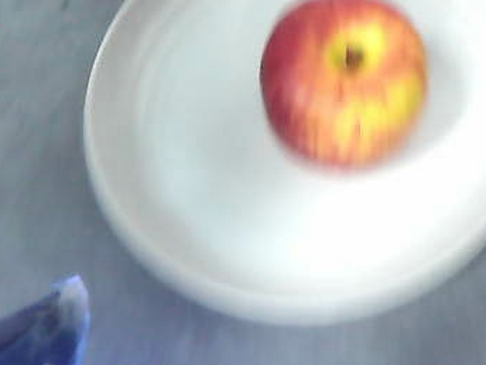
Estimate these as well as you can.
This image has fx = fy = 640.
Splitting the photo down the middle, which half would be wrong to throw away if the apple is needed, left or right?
right

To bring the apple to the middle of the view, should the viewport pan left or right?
right

